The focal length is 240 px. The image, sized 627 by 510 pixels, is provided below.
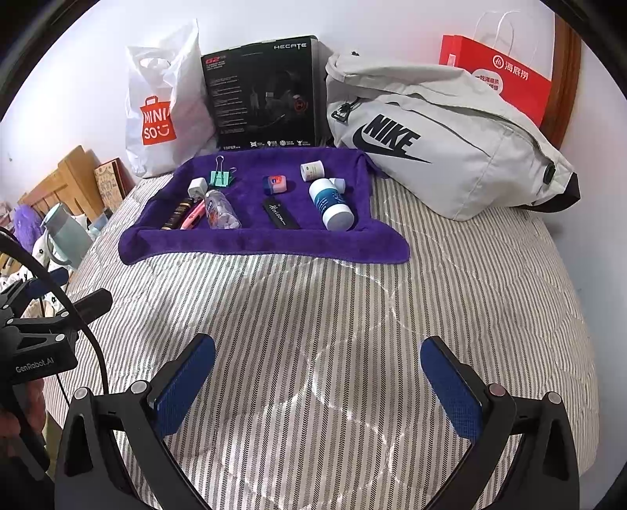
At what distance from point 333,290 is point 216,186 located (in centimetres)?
28.1

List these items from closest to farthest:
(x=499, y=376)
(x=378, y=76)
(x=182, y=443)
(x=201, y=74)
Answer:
(x=182, y=443) < (x=499, y=376) < (x=378, y=76) < (x=201, y=74)

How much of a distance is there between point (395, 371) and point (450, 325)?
0.08 m

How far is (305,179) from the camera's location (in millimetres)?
359

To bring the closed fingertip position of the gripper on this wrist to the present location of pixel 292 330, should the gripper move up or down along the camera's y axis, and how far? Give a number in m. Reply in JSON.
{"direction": "down", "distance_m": 0.025}

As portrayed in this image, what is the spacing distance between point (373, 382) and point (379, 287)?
0.333 ft

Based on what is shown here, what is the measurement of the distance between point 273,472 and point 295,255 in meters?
0.23

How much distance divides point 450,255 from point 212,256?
0.31 m

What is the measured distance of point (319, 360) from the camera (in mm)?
209

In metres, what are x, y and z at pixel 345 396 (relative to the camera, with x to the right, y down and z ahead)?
(0.023, 0.112, 0.188)

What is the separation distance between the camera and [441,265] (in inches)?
10.52

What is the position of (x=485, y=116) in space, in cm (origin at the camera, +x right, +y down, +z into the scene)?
(20.4, -18.4, 19.9)

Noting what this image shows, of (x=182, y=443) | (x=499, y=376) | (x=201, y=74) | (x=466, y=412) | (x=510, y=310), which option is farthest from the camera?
(x=201, y=74)

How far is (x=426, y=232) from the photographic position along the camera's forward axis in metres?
0.30

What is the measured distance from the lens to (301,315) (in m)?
0.24

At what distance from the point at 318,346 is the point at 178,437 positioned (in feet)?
0.56

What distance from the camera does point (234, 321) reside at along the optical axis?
23.6 centimetres

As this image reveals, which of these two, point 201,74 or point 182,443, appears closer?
point 182,443

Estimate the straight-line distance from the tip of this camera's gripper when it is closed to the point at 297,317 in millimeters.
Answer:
111

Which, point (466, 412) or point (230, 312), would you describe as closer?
point (466, 412)

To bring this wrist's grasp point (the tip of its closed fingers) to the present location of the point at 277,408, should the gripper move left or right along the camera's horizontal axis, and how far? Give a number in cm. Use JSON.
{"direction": "left", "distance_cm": 3.7}

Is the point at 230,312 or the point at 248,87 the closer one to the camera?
the point at 230,312

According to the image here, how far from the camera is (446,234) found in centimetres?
29.8

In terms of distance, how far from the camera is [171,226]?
1.022 ft

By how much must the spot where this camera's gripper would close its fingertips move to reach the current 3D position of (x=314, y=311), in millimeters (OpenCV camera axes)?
(-5, 9, 111)

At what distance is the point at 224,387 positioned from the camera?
19.3 centimetres

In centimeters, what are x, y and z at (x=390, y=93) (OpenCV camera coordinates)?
(11.5, -27.7, 29.9)
